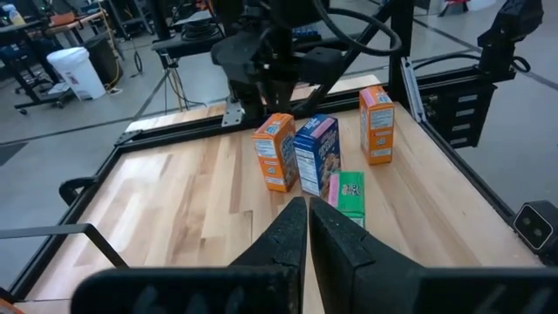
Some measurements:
the point at (x=91, y=58) → the point at (x=89, y=82) length (metres):
0.391
the point at (x=96, y=194) → the point at (x=252, y=126) length (metres):
0.384
the point at (x=154, y=115) → the point at (x=122, y=139) length (metres):
2.443
the point at (x=154, y=115) depth value (metres):
2.990
the point at (x=434, y=92) range from camera (metres):
0.688
range to the point at (x=252, y=126) (metres):
0.719
the point at (x=91, y=58) depth (metres):
3.760
